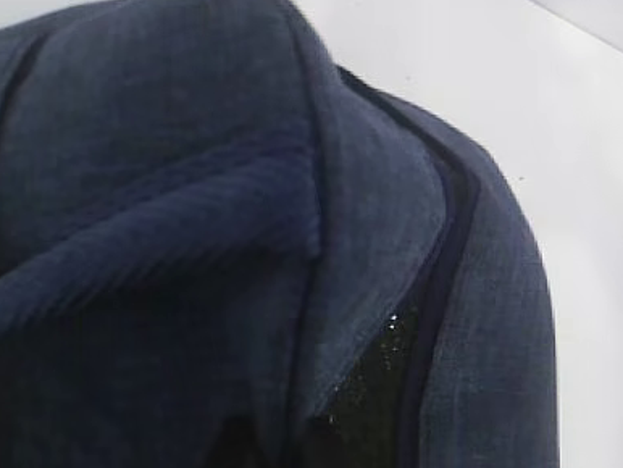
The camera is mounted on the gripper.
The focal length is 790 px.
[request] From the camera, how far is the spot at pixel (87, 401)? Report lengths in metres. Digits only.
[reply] 0.123
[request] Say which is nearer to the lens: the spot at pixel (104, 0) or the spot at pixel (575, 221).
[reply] spot at pixel (104, 0)
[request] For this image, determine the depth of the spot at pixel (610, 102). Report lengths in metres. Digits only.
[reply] 0.602
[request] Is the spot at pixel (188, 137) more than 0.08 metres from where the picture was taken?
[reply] Yes
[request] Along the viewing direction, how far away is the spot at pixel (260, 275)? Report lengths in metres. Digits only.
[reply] 0.115
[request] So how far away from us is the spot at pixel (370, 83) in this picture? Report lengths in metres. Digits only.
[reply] 0.450
